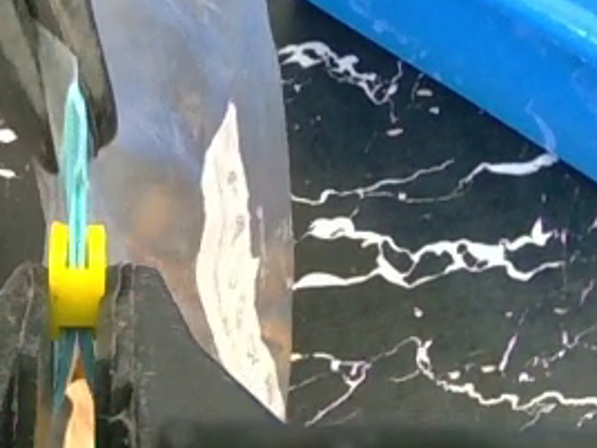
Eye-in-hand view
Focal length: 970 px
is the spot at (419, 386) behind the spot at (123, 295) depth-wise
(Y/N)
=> Y
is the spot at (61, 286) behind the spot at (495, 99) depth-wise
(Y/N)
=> N
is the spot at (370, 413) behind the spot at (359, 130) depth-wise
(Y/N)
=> N
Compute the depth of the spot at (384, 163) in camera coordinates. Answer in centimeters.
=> 49.0
